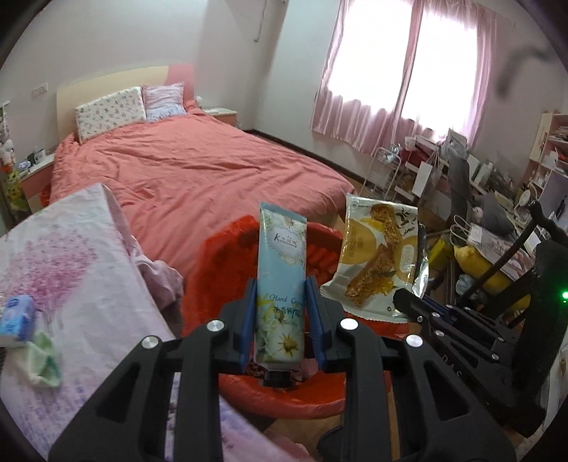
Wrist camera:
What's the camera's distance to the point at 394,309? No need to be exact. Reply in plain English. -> About 16 cm from the camera.
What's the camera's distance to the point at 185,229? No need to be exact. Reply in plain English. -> About 62 cm from the camera.
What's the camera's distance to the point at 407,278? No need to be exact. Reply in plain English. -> About 17 cm from the camera.
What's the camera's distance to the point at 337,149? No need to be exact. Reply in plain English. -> About 235 cm from the camera.
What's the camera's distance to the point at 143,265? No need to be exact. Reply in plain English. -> About 40 cm from the camera.
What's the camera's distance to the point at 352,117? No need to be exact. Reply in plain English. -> About 198 cm from the camera.
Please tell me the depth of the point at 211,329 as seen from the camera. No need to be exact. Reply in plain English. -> I'd say 7 cm.
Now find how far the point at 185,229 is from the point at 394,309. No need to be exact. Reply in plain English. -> About 60 cm.
